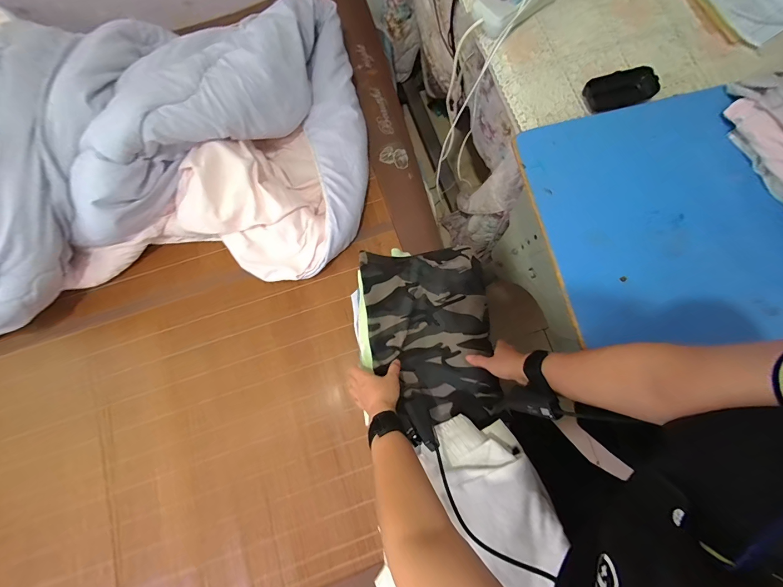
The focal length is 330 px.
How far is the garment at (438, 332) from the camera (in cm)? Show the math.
Endpoints: (435, 250), (435, 422)
Actual span ≈ 33.0 cm
Span in the image = 422 − 250 = 172 px
Distance from the camera = focal length × actual span / span in the image = 330 × 33.0 / 172 = 63.3 cm
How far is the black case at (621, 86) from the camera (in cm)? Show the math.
Endpoints: (582, 98), (659, 80)
Actual span ≈ 12.6 cm
Span in the image = √((659 − 582)² + (98 − 80)²) = 79 px
Distance from the camera = focal length × actual span / span in the image = 330 × 12.6 / 79 = 52.6 cm
